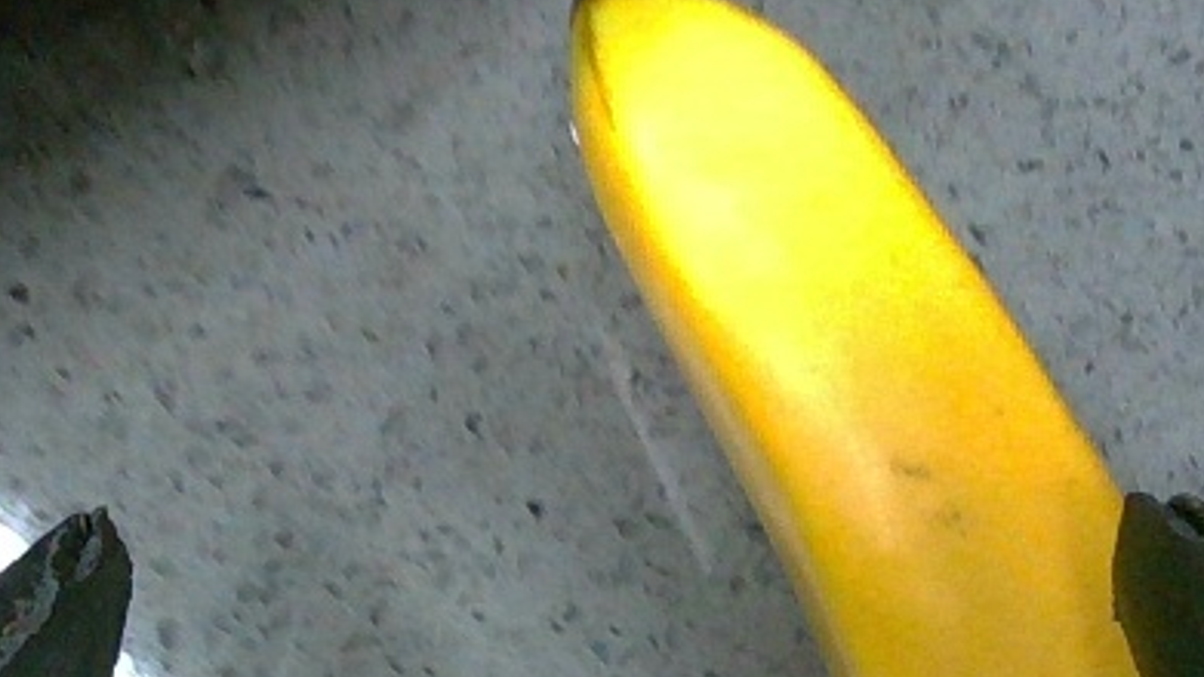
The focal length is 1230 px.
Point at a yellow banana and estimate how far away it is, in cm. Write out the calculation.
Location: (937, 506)
Edge pixels: (774, 541), (1072, 425)
Apparent size = sqrt((1072 - 774)^2 + (541 - 425)^2) = 320 px
Actual size ≈ 3.4 cm
Depth = focal length * actual size / apparent size = 1230 * 3.4 / 320 = 13.1 cm
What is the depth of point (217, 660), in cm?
15.0
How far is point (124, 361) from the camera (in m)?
0.164
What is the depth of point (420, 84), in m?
0.178
